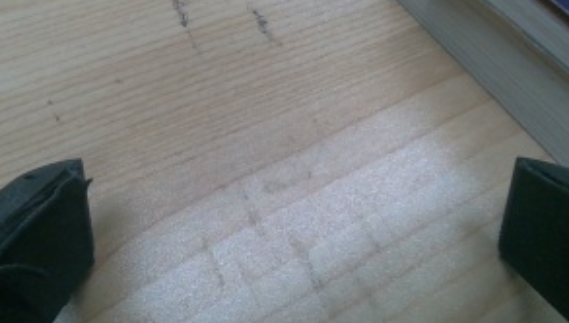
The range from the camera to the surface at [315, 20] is 12.7 centimetres.
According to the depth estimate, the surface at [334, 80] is 11.8 centimetres from the camera.
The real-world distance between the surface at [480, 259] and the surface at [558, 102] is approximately 4.2 centimetres.
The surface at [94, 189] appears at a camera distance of 10.1 centimetres.
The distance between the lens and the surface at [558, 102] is 10.4 centimetres.
